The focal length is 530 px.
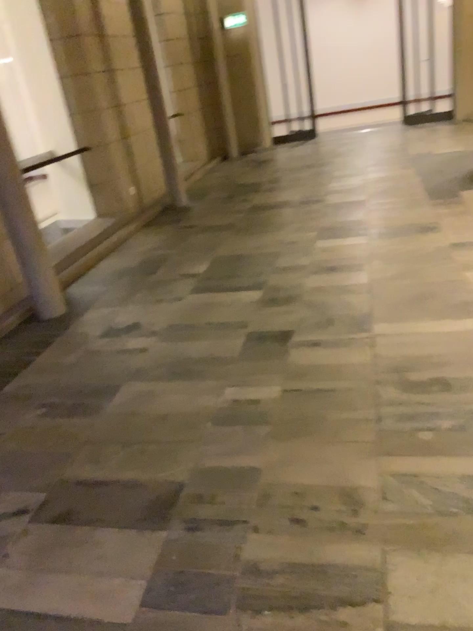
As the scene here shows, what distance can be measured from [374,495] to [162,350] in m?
1.68

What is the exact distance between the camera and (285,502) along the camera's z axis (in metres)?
1.96

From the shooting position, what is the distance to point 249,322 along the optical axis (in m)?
3.40

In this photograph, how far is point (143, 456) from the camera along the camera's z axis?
2342 millimetres

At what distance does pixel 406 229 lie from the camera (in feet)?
15.2

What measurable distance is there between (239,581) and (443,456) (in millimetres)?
931

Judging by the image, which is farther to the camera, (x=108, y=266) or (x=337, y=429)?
(x=108, y=266)

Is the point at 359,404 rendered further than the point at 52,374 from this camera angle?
No

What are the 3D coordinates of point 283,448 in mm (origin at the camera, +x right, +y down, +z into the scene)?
(203, 594, 2240)

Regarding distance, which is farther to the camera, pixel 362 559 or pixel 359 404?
pixel 359 404

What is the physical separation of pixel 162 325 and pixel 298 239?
184cm

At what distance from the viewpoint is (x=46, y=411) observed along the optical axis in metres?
2.79

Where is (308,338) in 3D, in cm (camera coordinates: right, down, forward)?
(43, 17, 310)

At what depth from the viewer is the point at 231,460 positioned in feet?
7.30

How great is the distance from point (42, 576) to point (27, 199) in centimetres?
280

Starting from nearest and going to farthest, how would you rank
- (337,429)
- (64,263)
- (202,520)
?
(202,520) → (337,429) → (64,263)

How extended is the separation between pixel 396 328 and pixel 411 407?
0.77 m

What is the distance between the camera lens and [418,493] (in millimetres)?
1905

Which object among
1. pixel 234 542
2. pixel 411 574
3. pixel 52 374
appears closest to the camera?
pixel 411 574

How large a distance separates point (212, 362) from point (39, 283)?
1664 millimetres

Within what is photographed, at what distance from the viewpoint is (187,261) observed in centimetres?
474

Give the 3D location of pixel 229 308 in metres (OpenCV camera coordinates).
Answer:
(-0.04, 0.00, 3.66)

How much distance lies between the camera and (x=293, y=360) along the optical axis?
2895mm
